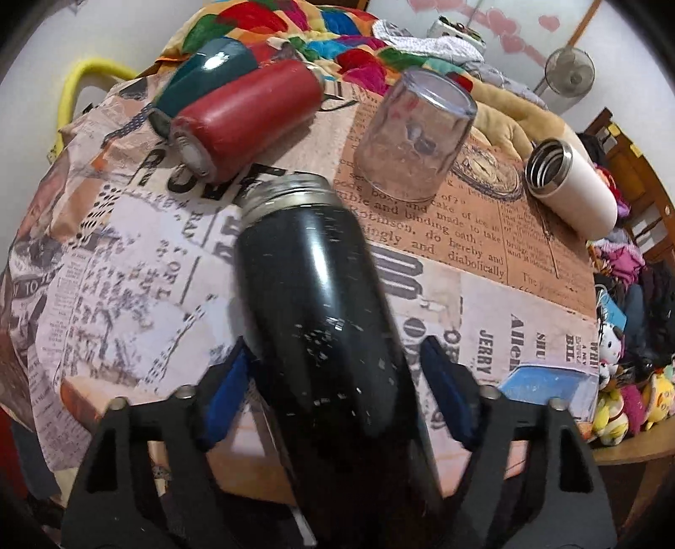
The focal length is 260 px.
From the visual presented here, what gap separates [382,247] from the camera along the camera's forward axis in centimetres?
16.8

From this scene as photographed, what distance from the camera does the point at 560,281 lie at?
201 mm

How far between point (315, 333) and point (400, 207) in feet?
0.427

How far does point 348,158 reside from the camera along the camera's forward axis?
0.632 feet

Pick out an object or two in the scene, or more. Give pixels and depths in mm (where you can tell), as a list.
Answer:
- clear glass (414, 131)
- white flask (569, 186)
- teal cup (210, 71): 133 mm
- red flask (249, 123): 137 mm
- black flask (320, 304): 89 mm

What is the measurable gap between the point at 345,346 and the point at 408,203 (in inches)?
5.42

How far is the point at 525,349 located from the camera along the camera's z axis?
0.535 feet

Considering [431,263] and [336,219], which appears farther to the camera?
[431,263]

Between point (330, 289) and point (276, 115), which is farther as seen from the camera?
point (276, 115)

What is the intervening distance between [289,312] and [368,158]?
0.136 m

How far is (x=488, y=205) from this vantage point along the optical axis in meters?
0.210

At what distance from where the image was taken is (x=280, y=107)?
0.151 meters

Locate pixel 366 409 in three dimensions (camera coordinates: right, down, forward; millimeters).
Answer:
(10, 46, 78)

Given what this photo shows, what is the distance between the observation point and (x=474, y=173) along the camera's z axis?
0.733 feet

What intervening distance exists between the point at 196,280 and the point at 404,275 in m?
0.129

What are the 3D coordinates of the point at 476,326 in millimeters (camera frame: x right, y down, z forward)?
(97, 38, 161)

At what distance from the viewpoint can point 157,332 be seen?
0.121 meters
